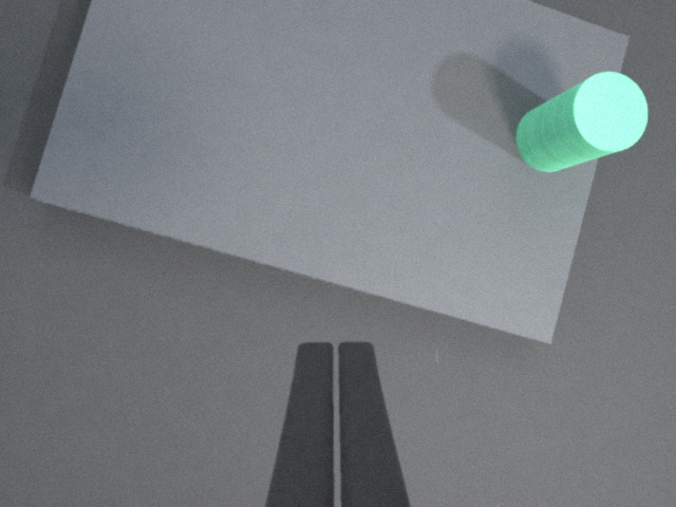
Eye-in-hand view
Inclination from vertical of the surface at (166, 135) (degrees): 90
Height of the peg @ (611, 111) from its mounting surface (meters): 0.05
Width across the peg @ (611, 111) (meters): 0.03
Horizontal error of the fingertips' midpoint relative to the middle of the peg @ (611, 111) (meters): 0.13
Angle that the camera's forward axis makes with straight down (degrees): 8
